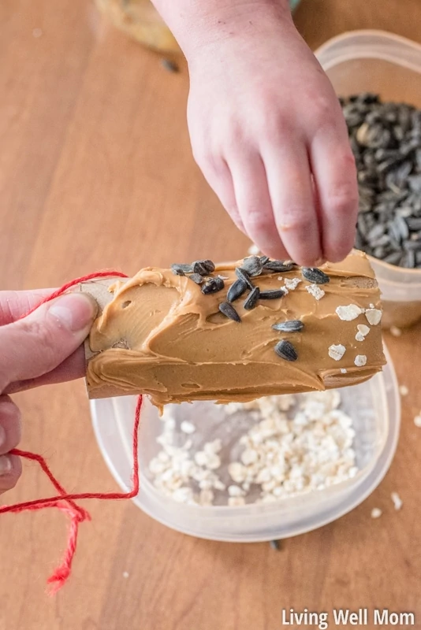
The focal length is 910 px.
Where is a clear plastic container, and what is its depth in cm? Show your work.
Location: (268, 516)
Opposite edges: (112, 471), (391, 457)
Size in pixels = sqrt((391 - 112)^2 + (471 - 457)^2) = 279 px
Real size ≈ 13.0 cm
Depth = focal length * real size / size in pixels = 910 * 13.0 / 279 = 42.4 cm
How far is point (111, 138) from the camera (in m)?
0.500
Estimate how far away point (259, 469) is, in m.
0.444
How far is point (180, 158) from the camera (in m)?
0.494
